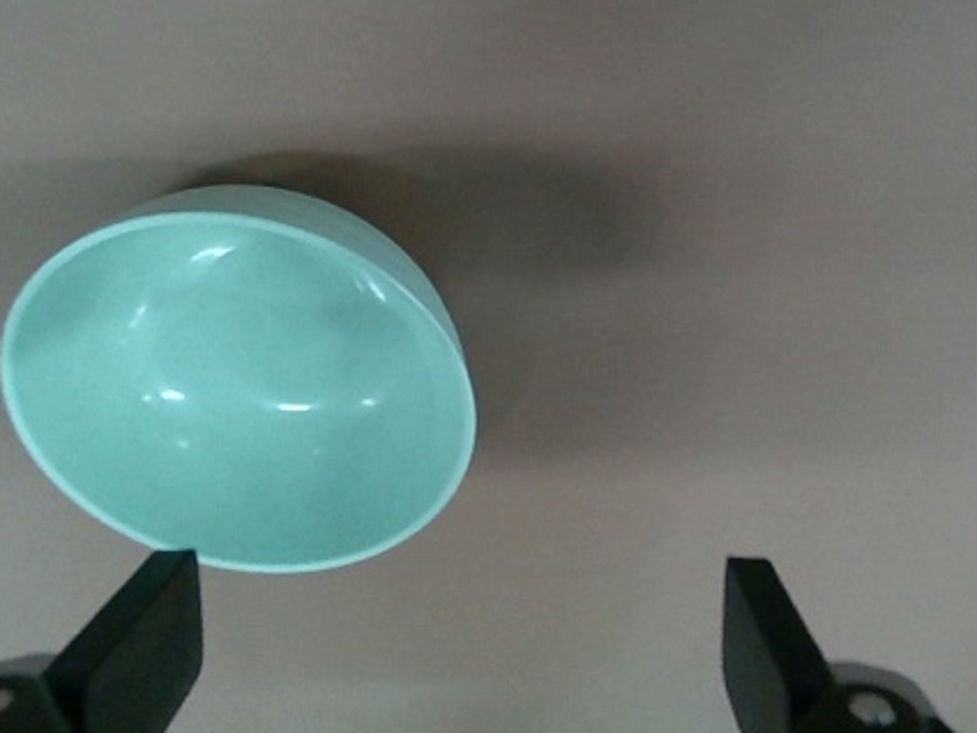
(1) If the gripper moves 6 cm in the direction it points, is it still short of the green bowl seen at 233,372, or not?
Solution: Yep.
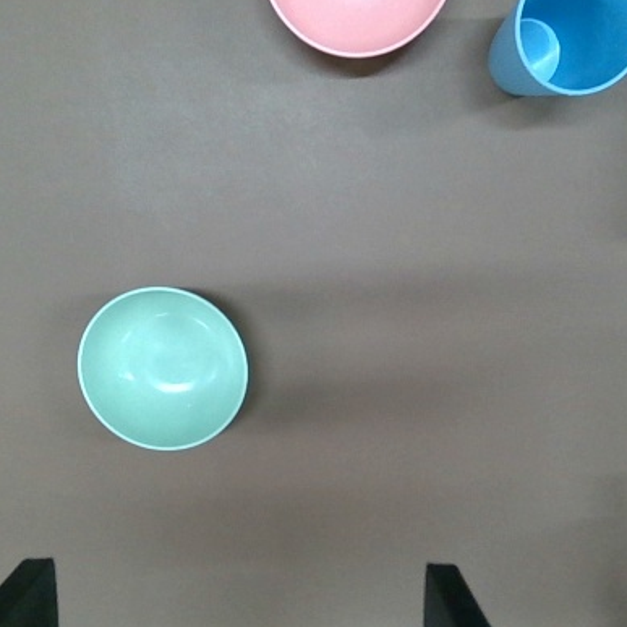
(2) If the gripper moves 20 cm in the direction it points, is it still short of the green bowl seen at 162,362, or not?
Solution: Yep.
